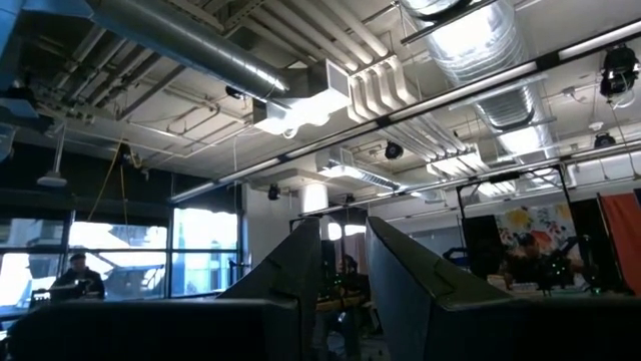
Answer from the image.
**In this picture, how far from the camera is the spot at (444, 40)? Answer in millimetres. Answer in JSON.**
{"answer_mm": 2290}

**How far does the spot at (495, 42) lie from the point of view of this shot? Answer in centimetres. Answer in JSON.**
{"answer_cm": 230.4}

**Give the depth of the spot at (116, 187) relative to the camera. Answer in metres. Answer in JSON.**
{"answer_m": 4.452}

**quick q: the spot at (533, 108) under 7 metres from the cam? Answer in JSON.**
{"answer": true}

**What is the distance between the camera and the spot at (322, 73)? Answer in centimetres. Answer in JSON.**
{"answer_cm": 280.1}

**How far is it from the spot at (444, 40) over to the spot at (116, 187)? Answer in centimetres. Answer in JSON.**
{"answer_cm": 437.5}

